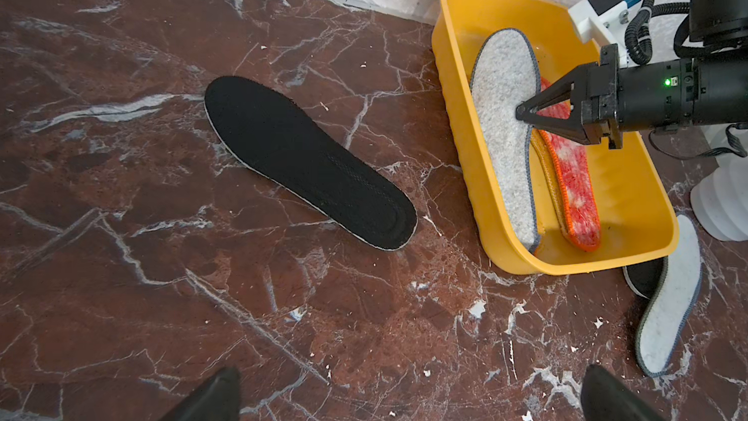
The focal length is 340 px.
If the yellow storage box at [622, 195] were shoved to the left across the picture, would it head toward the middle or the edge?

The middle.

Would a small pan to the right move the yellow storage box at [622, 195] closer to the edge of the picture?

No.

